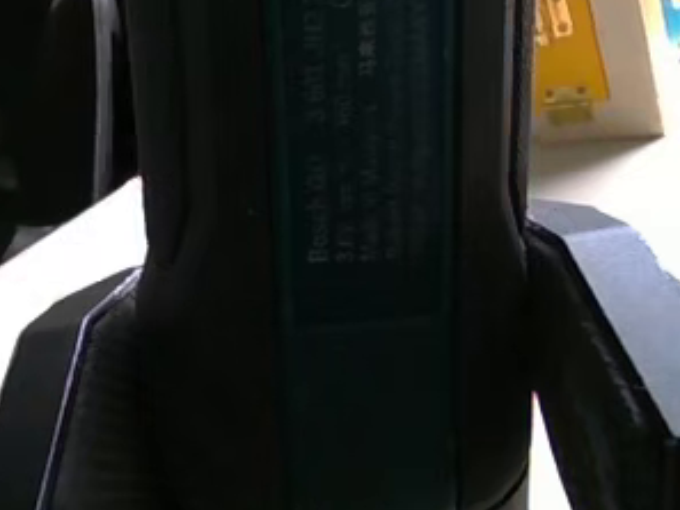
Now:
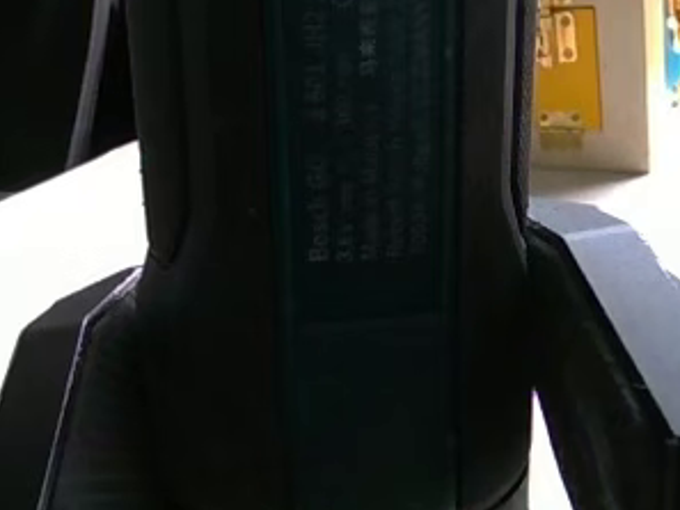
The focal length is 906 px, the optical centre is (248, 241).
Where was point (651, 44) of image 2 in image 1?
[646, 6]
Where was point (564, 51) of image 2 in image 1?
[559, 25]
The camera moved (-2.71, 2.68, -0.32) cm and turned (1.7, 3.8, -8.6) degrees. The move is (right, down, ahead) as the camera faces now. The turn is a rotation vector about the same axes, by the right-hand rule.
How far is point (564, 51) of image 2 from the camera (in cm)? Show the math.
Same point in image 1: (559, 25)
Lens distortion: small
Without the rotation = (559, 25) rotated by (-1.7, -3.8, 8.6) degrees = (518, 100)
Shift in y = 100 - 51 = 49 px
Pixels from centre = 100 - 241 = -141 px
Depth = (focal length * move down - pixels from centre * move ahead) / shift = (906 * 2.68 - (-141) * (-0.32)) / 49 = (2428.08 - 45.12) / 49 = 2382.96 / 49 = 48.6 cm
